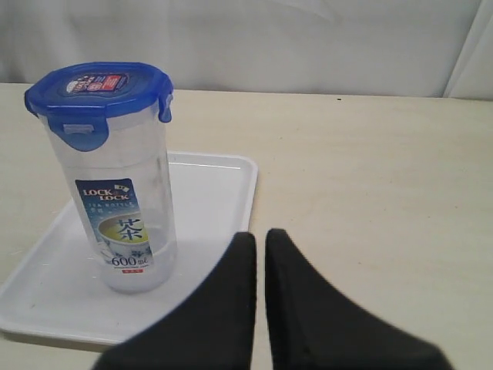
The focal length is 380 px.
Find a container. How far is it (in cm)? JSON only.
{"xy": [102, 109], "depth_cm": 21.6}
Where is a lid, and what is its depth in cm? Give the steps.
Position in the image: (79, 95)
Edges: (48, 120), (166, 75)
Apparent size = √((166 - 48)² + (120 - 75)²) = 126 px
Actual size ≈ 7.8 cm
Distance = focal length × actual size / apparent size = 380 × 7.8 / 126 = 23.5 cm
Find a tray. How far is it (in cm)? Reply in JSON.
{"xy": [54, 297], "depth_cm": 32.7}
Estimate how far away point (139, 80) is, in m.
0.247
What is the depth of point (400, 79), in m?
0.666
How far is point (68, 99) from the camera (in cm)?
22.4
